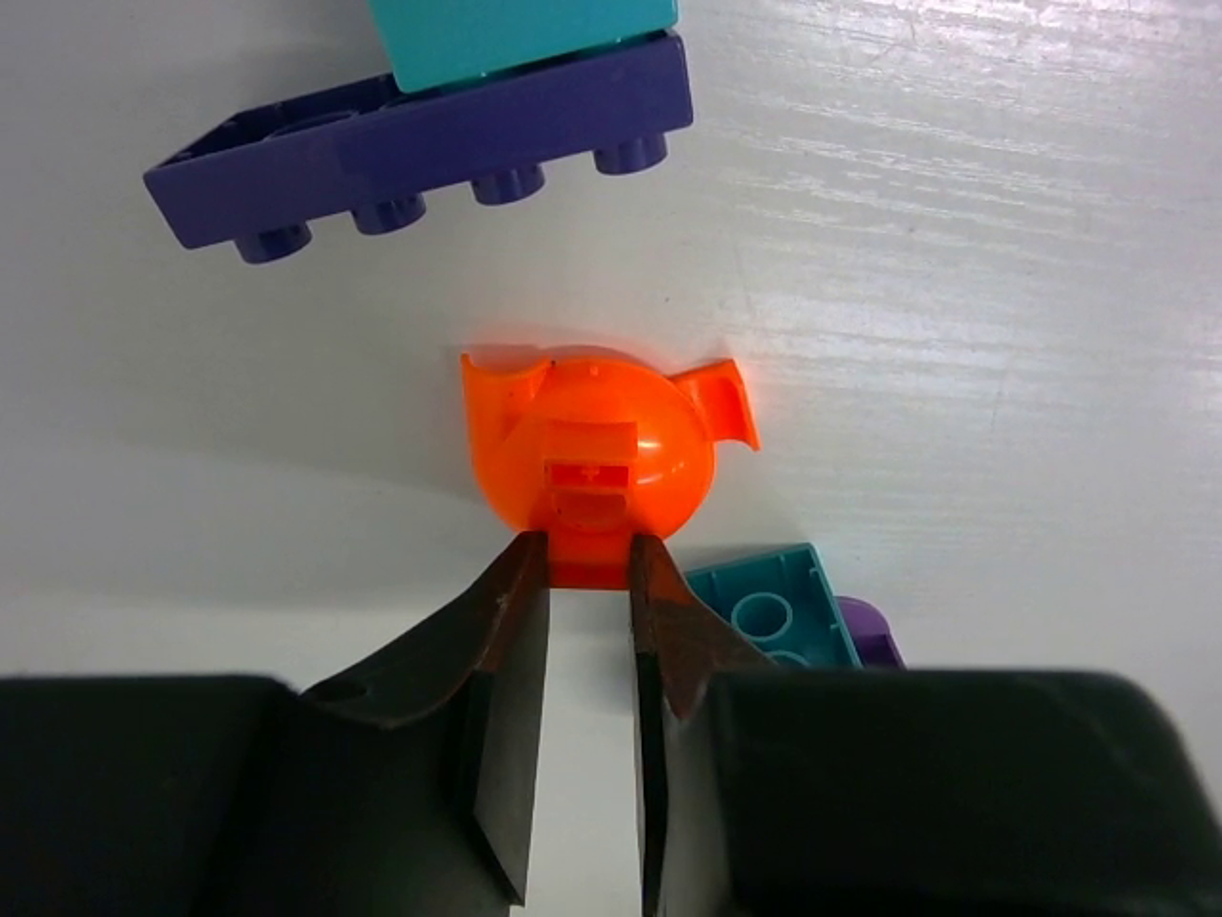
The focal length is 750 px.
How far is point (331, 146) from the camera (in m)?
0.084
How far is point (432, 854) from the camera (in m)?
0.060
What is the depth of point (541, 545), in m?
0.137
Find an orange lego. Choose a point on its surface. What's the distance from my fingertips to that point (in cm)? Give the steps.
Where the fingertips would meet: pixel (586, 550), depth ≈ 14.9 cm
Orange lego: pixel (592, 447), depth ≈ 13.3 cm
Forward = object depth - fingertip depth = 13.3 - 14.9 = -1.6 cm
Right of the fingertips ≈ 0.2 cm
Down from the fingertips ≈ -2.0 cm
Straight-line distance = sqrt(forward^2 + right^2 + down^2) = sqrt((-1.6)^2 + 0.2^2 + (-2.0)^2) = 2.6 cm
